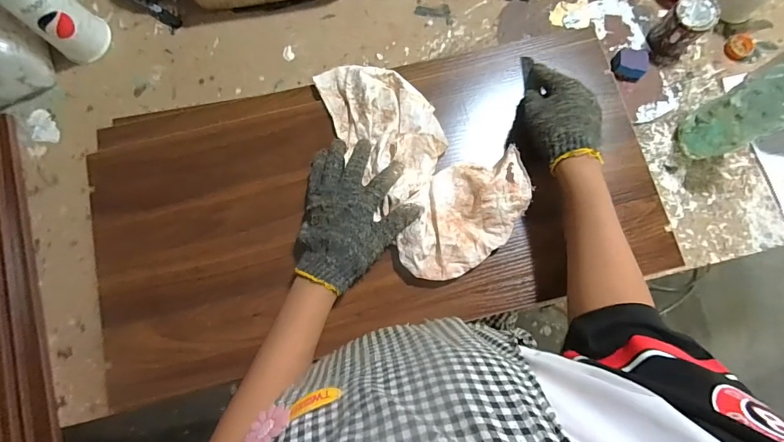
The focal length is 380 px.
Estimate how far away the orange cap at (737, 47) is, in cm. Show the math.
Edges: (723, 47), (755, 47)
Real size ≈ 5.4 cm
Apparent size = 755 - 723 = 32 px
Distance from the camera = focal length * real size / apparent size = 380 * 5.4 / 32 = 64.1 cm
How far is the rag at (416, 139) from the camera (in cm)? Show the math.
Edges: (357, 65), (456, 278)
Real size ≈ 29.3 cm
Apparent size = sqrt((456 - 357)^2 + (278 - 65)^2) = 235 px
Distance from the camera = focal length * real size / apparent size = 380 * 29.3 / 235 = 47.4 cm
